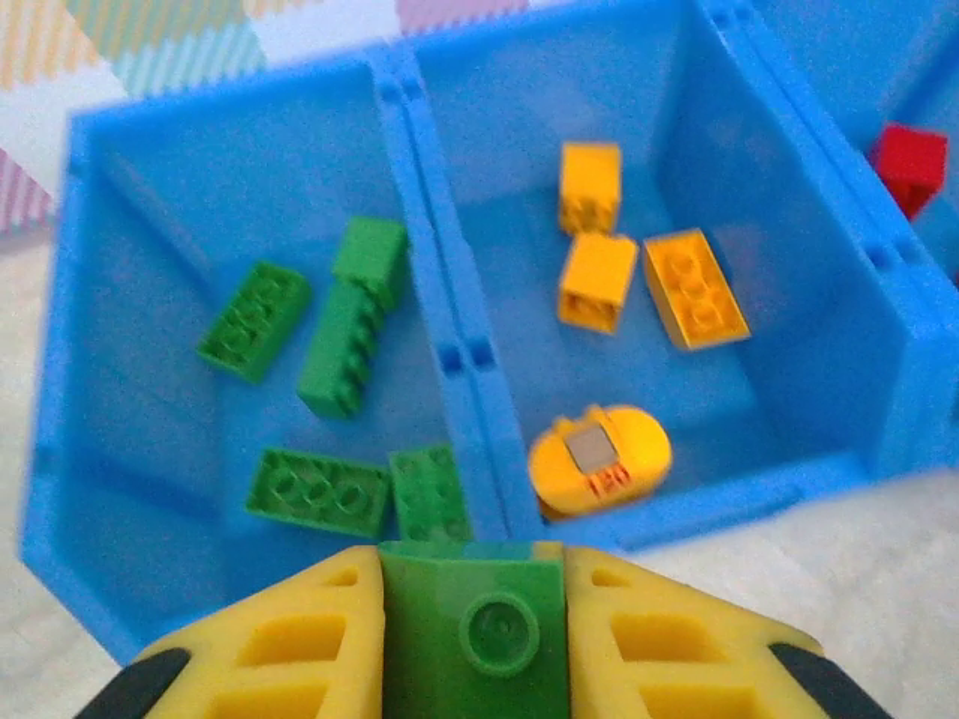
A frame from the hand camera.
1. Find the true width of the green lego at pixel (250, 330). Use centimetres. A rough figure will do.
About 4 centimetres
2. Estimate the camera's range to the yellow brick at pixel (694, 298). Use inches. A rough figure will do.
About 12 inches
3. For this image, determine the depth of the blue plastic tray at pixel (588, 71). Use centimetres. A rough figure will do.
About 30 centimetres
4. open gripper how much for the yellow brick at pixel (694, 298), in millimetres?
About 35 millimetres
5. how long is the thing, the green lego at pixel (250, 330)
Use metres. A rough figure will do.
About 0.06 metres
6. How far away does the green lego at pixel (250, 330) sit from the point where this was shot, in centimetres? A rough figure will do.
About 32 centimetres
